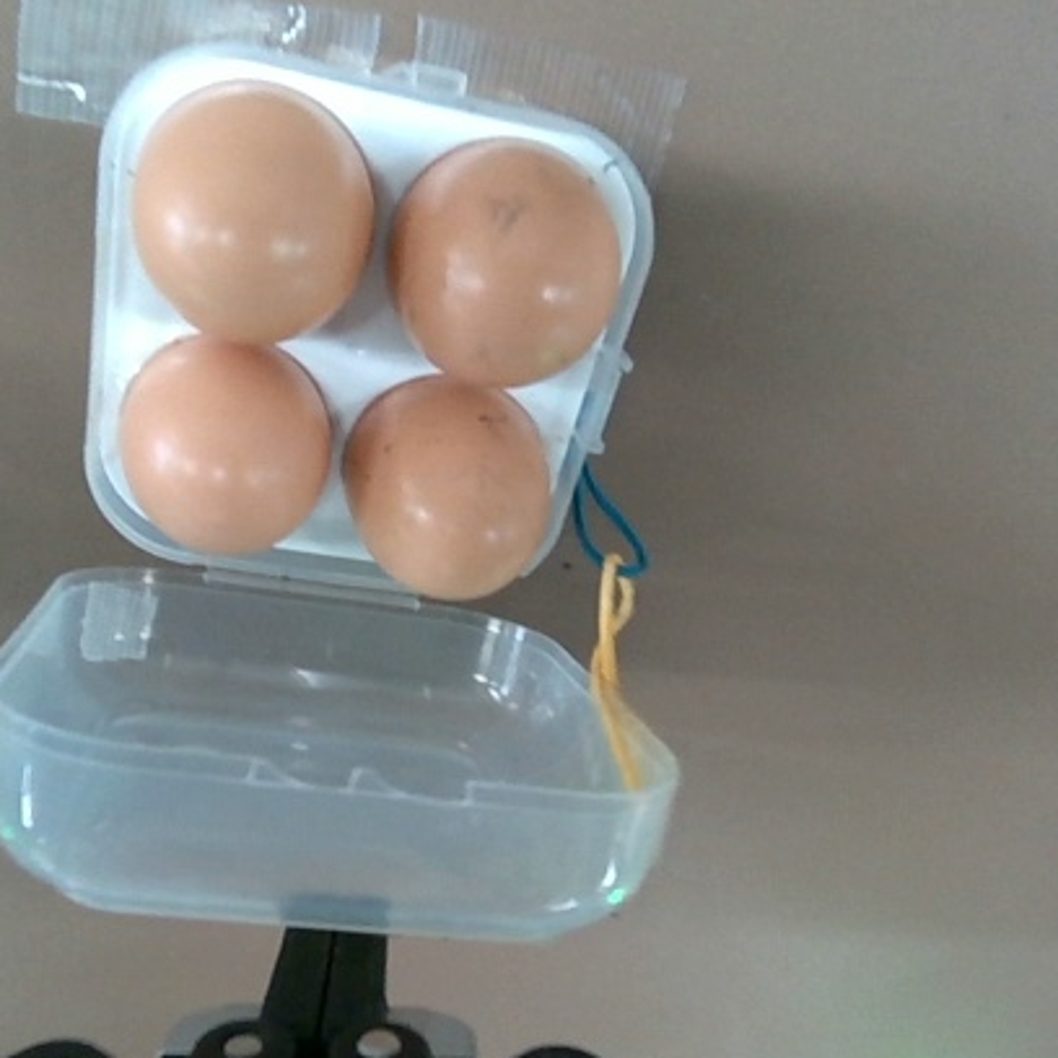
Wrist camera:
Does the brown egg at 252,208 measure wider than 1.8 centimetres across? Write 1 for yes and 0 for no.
1
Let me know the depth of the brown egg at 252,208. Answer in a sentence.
From the viewpoint of this photo, the brown egg at 252,208 is 15.8 centimetres away.
